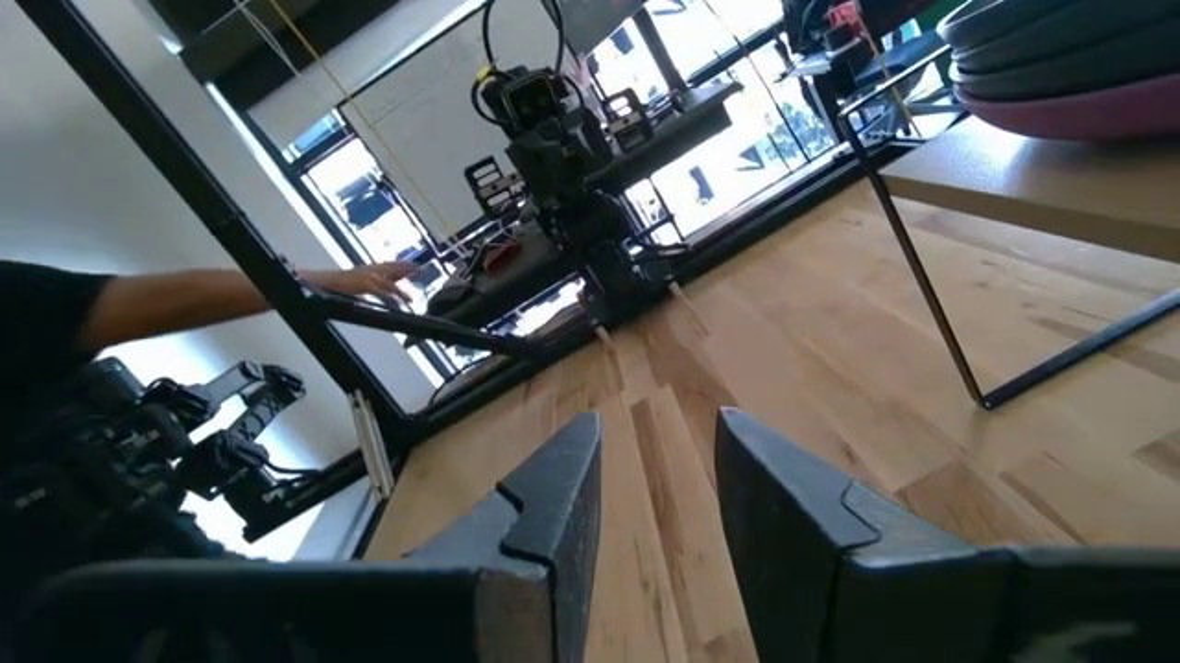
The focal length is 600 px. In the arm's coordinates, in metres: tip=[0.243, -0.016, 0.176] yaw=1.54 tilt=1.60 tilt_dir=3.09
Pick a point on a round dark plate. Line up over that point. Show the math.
Round dark plate: pixel (1136, 56)
Where the gripper would land: below the picture
Error right in the picture ≈ 0.150 m
Error up in the picture ≈ 0.077 m
Picture right, in the arm's axes = (cos(yaw), sin(yaw)) = (cos(1.54), sin(1.54)) = (0.031, 1.000)
Picture up, in the arm's axes = (-sin(yaw), cos(yaw)) = (-1.000, 0.031)
Move = error right · picture right + error up · picture up = 0.150 · (0.031, 1.000) + 0.077 · (-1.000, 0.031) = (-0.072, 0.152) m
Target = tip + move = (0.243, -0.016) + (-0.072, 0.152) = (0.171, 0.136) m
Length of the move = √((-0.072)² + 0.152²) = 0.168 m
Lined up to begin with (within 0.02 m)? 0.168 ≥ 0.02, so no
